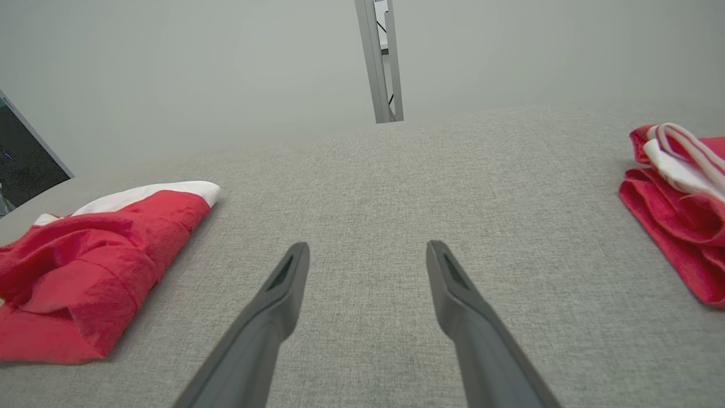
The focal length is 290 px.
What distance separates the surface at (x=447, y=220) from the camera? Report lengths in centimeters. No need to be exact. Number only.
21
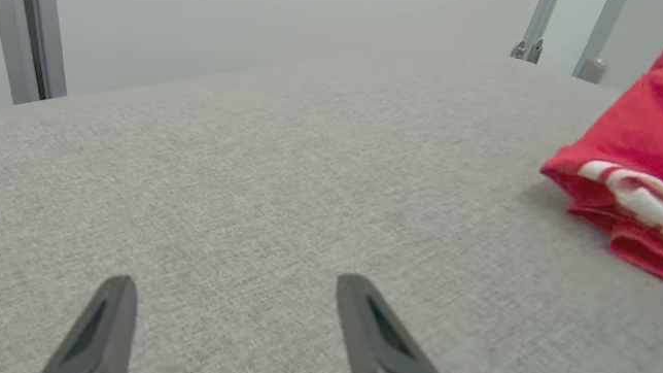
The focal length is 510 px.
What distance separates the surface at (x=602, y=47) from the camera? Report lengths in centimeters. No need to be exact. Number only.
130
